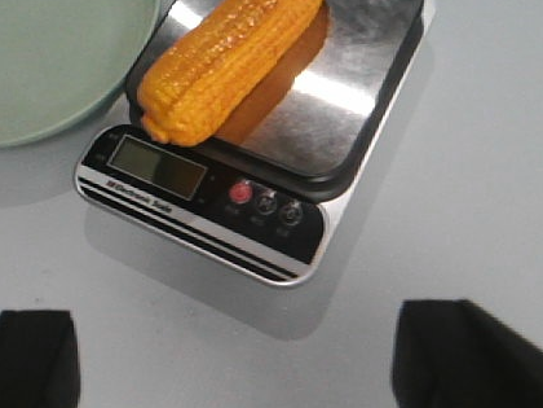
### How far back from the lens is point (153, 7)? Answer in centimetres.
Point (153, 7) sits about 39.0 centimetres away.

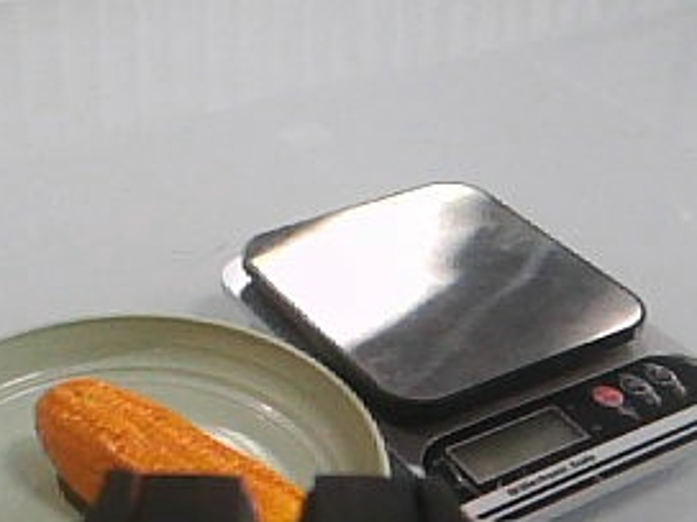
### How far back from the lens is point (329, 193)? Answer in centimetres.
Point (329, 193) sits about 70.0 centimetres away.

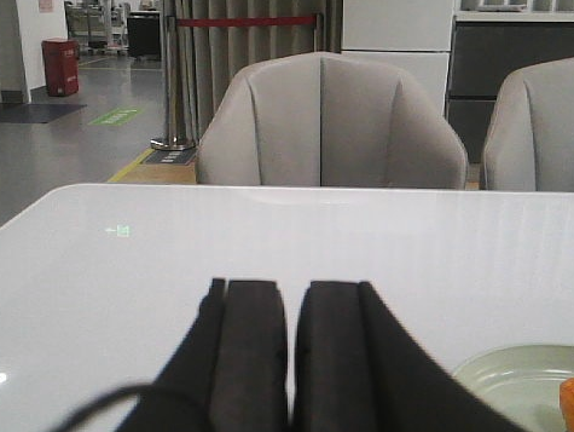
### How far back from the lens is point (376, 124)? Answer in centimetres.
Point (376, 124) sits about 113.0 centimetres away.

